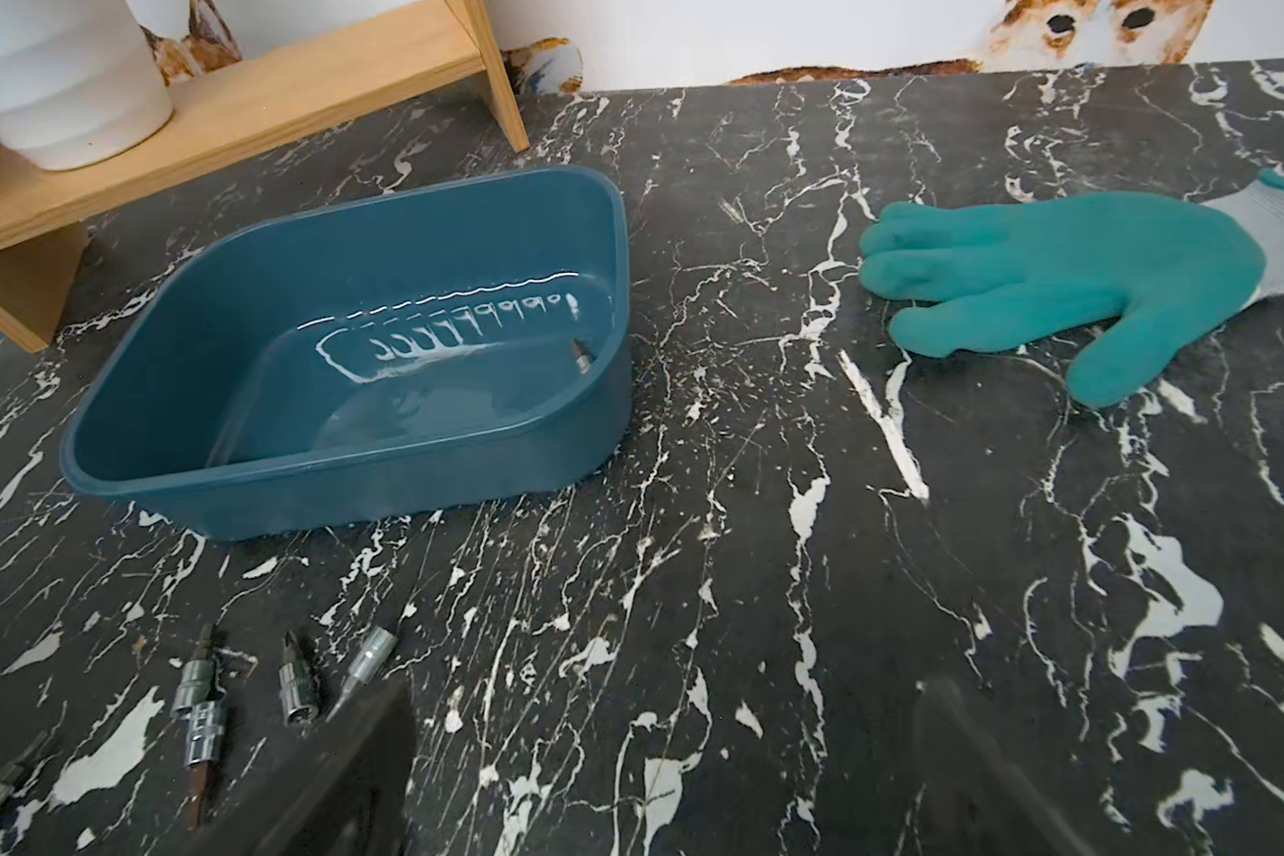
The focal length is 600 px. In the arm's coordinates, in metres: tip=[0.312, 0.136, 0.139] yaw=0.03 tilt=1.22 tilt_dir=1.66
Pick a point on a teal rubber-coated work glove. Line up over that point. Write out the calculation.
Teal rubber-coated work glove: at (1072, 283)
Where the gripper would land: (735, 838)
Gap right in the image: about 0.171 m
Gap up in the image: about 0.190 m
Image right, in the arm's axes = (cos(yaw), sin(yaw)) = (cos(0.03), sin(0.03)) = (1.000, 0.030)
Image up, in the arm's axes = (-sin(yaw), cos(yaw)) = (-0.030, 1.000)
Move = gap right * image right + gap up * image up = 0.171 * (1.000, 0.030) + 0.190 * (-0.030, 1.000) = (0.165, 0.195) m
Target = tip + move = (0.312, 0.136) + (0.165, 0.195) = (0.477, 0.331) m
Distance to move = sqrt(0.165^2 + 0.195^2) = 0.255 m
Lined up already (within 0.02 m)? 0.255 >= 0.02, so no
